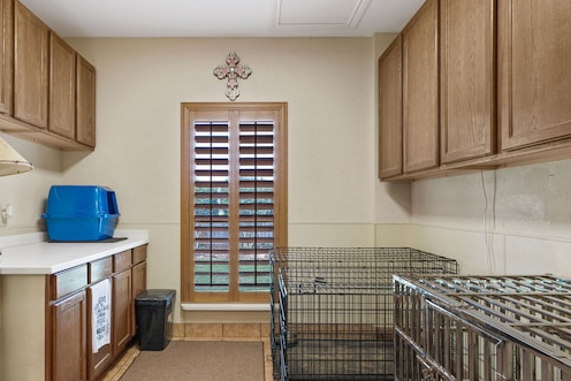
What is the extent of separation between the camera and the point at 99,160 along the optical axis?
10.9ft

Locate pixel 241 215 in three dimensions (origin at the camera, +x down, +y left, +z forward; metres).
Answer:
(0.22, 0.39, 3.37)

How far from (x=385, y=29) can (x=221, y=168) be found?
1765mm

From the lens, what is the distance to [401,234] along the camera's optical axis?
340 centimetres

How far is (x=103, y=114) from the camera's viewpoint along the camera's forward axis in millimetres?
3332

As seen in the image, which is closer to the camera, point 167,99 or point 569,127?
point 569,127

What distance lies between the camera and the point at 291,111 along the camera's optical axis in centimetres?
345

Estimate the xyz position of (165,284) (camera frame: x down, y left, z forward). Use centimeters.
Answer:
(82, 105, 333)

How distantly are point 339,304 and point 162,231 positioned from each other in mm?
1587

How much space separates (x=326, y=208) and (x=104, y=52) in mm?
2345

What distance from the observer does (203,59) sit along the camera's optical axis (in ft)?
11.1

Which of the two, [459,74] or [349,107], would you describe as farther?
[349,107]

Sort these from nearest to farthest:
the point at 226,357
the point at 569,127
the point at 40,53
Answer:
the point at 569,127 < the point at 40,53 < the point at 226,357

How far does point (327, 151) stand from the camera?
3.46m

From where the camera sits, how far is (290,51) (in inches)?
136

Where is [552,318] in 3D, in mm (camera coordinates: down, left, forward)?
(285, -587, 920)

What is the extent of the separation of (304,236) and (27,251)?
209 centimetres

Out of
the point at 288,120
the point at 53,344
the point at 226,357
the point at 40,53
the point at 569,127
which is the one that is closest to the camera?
the point at 569,127

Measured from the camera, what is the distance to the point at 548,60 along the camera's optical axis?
1.40 meters

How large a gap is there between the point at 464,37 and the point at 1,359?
2.64 metres

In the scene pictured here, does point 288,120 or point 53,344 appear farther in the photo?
point 288,120

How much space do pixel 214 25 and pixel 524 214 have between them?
251cm

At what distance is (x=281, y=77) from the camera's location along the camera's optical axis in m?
3.44
